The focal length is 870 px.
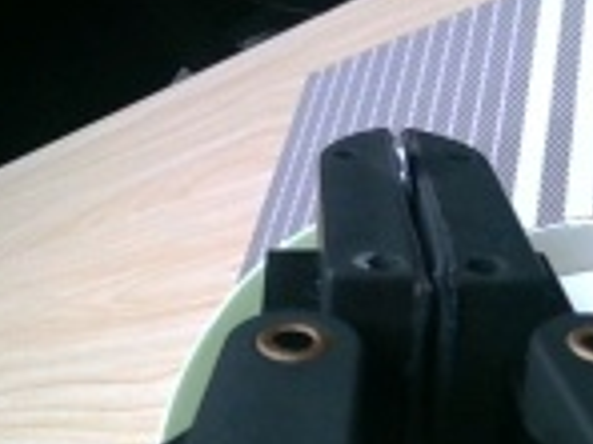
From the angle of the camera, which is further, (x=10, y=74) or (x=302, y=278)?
(x=10, y=74)

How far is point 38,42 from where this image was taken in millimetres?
1606

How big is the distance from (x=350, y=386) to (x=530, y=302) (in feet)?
0.067

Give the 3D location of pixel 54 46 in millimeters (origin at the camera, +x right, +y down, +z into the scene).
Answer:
(-458, -335, 1632)

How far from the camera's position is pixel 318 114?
46.4 cm

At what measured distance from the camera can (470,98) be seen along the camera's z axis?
38.1 centimetres

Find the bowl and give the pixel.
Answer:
[234, 322]

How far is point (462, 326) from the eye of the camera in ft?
0.255

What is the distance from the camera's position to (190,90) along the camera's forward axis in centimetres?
59.9

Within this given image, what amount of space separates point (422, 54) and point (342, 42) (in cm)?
7.6

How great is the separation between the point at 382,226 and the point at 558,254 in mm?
212

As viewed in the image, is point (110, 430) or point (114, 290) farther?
point (114, 290)

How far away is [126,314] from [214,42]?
135.8 cm

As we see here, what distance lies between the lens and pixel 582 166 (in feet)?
1.031

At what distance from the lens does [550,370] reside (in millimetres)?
69

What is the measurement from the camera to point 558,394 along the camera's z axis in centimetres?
6.7

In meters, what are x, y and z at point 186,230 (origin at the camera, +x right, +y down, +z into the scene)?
(-0.061, 0.004, 0.491)

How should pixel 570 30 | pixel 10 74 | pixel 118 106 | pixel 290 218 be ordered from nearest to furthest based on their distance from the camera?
pixel 570 30 < pixel 290 218 < pixel 10 74 < pixel 118 106
